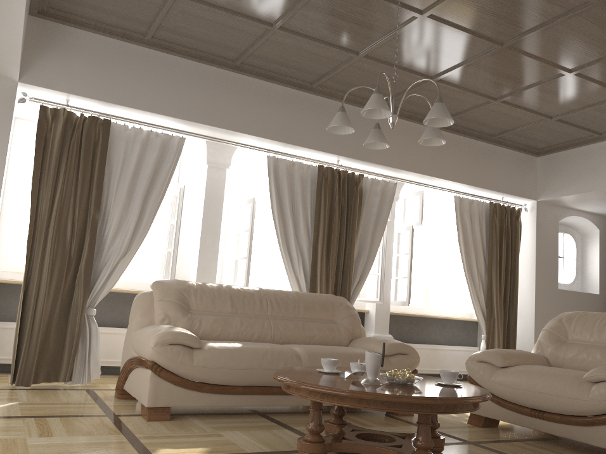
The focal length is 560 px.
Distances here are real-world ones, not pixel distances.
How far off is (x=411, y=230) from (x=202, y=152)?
2513 millimetres

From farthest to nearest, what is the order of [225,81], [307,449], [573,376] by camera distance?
[225,81] → [573,376] → [307,449]

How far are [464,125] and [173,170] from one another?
3.26m

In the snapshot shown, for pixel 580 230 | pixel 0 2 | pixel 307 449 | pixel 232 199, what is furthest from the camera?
pixel 580 230

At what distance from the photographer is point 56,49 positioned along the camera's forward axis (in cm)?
445

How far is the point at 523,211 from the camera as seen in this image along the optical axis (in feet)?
23.4

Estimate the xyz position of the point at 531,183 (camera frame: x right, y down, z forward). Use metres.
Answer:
(2.81, -0.54, 6.97)

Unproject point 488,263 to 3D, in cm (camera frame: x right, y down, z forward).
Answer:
(218, 43, 665)

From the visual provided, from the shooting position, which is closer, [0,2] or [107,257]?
[0,2]

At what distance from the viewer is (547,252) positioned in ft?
22.9

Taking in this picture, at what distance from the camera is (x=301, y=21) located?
14.0ft

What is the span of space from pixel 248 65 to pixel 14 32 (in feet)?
6.91

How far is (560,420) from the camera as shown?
3.51 metres

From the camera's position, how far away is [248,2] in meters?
4.07

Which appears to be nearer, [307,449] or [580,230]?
[307,449]

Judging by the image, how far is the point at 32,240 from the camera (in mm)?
4377

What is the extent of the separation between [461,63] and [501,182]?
7.74 ft

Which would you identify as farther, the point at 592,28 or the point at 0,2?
the point at 592,28

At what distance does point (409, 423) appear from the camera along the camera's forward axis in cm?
400

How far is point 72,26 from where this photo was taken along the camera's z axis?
14.8ft

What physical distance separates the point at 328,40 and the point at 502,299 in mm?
3805

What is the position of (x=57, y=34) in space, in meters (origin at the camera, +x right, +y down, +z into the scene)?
(-1.96, -1.54, 4.47)

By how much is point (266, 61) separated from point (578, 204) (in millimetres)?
4431
